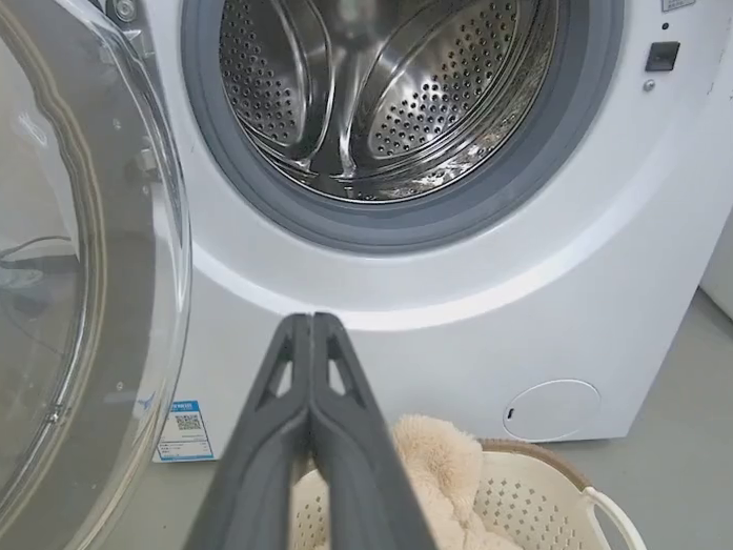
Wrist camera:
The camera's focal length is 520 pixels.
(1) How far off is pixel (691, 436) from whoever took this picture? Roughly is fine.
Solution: 71 cm.
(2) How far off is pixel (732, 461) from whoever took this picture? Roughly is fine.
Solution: 67 cm.
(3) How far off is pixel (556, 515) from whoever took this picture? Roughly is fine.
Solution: 49 cm.
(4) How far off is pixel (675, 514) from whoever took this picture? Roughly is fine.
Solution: 61 cm.
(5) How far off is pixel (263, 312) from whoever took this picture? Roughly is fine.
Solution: 50 cm.
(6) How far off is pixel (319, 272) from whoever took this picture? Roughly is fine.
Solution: 50 cm.
